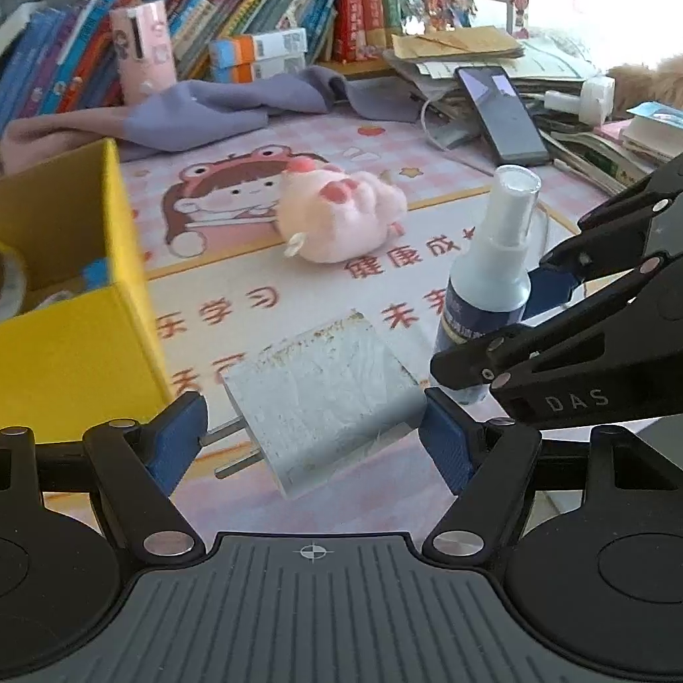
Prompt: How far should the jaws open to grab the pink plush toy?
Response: 7.0 cm

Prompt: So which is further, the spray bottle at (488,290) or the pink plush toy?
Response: the pink plush toy

